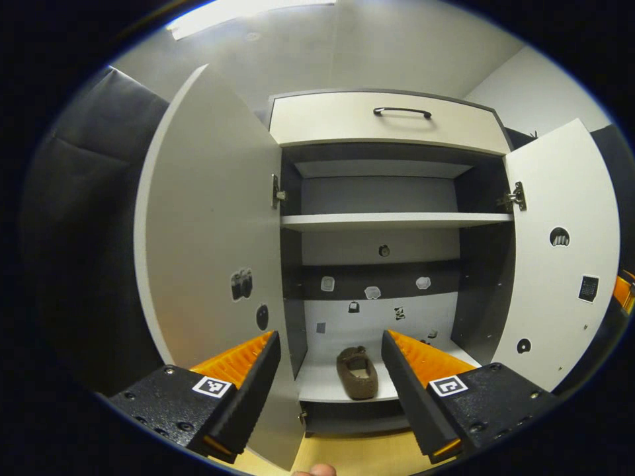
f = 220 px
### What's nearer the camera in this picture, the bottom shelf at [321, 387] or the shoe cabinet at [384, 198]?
Closer: the bottom shelf

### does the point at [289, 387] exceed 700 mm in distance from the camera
no

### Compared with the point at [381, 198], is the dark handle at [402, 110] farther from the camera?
no

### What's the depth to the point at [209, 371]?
Looks like 8 cm.

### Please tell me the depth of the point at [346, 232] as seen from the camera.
Close to 62 cm.

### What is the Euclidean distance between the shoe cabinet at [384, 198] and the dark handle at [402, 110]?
Straight line: 33 cm.

